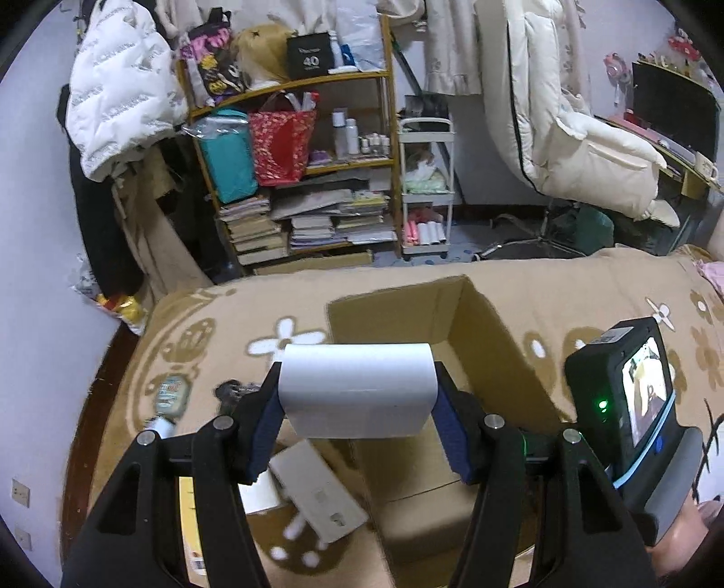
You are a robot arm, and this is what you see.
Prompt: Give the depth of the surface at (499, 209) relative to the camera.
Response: 132.2 cm

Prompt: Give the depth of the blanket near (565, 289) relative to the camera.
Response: 39.5 cm

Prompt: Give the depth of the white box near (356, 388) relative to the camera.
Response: 10.3 cm

